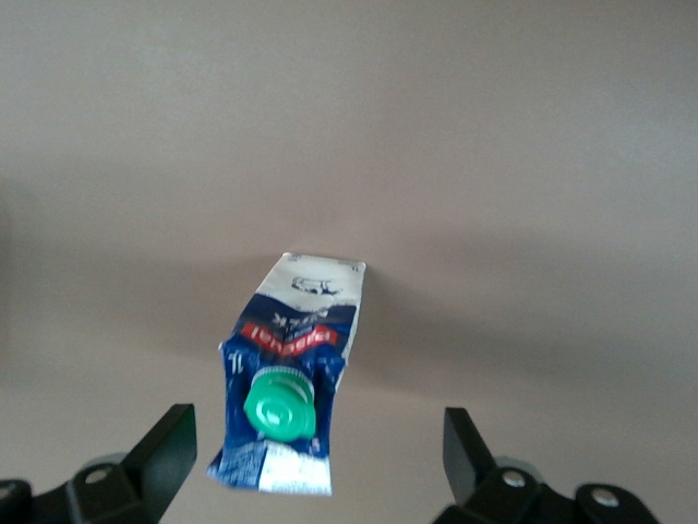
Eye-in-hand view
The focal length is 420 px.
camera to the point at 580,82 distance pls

about 13.1 inches

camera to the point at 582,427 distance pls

about 16.2 inches

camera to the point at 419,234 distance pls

about 14.6 inches

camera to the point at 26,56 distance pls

about 13.8 inches

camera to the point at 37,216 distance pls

about 15.2 inches

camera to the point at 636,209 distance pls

about 14.0 inches

